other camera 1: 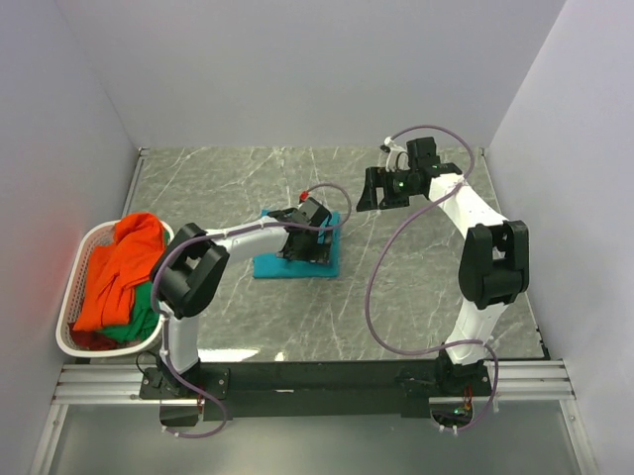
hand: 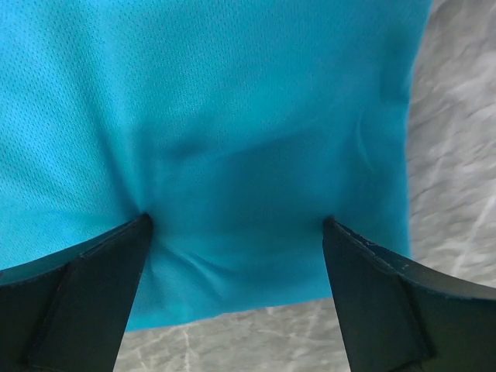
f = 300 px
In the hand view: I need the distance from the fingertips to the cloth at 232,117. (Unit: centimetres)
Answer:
approx. 5.3 cm
